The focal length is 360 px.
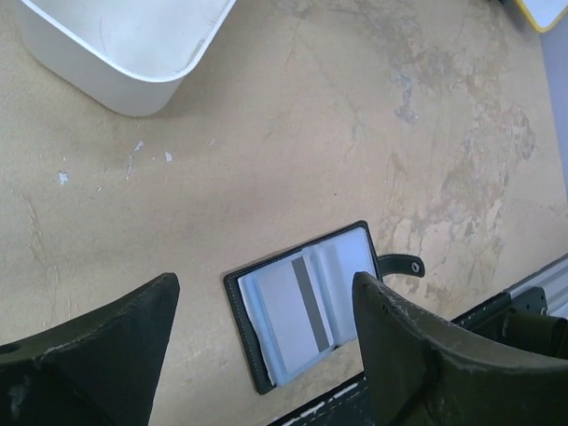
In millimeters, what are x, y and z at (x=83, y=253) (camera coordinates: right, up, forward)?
(-134, -27, 240)

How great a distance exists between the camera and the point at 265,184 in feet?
1.024

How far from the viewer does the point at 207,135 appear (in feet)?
0.949

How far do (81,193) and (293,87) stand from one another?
199 mm

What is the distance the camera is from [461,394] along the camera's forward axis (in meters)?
0.060

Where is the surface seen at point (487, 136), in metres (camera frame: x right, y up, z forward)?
(0.274, 0.103, 0.485)

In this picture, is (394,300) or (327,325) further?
(327,325)

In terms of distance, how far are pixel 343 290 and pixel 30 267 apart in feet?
0.798

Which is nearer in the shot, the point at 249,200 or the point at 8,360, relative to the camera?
the point at 8,360

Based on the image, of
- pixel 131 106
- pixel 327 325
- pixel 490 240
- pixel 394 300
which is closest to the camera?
pixel 394 300

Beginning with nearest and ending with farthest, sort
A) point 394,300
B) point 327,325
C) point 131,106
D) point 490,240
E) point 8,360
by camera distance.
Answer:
point 8,360 → point 394,300 → point 131,106 → point 327,325 → point 490,240

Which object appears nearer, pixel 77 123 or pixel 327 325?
pixel 77 123

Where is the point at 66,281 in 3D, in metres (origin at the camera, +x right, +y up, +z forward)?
(-0.142, -0.045, 0.234)

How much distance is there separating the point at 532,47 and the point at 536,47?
0.64 inches

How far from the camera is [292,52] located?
336 mm

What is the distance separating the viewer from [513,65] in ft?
1.745

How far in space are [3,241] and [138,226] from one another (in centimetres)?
7.9

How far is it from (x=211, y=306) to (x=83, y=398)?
0.682 ft

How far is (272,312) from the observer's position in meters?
0.293

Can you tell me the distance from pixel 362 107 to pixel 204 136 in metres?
0.175

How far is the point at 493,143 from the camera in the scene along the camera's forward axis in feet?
1.615

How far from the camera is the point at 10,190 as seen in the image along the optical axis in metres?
0.222

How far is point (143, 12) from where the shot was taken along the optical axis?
0.269m
